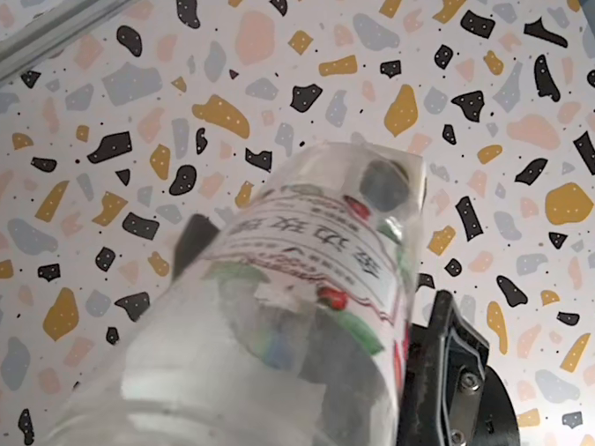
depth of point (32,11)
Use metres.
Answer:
That's 0.731 metres.
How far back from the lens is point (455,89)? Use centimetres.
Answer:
Close to 76.5 centimetres.
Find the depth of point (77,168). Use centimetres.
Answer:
That's 76.7 centimetres.
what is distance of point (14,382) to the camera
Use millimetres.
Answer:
It's about 756 millimetres away.
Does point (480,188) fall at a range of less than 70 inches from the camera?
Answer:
Yes
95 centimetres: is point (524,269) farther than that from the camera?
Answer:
No
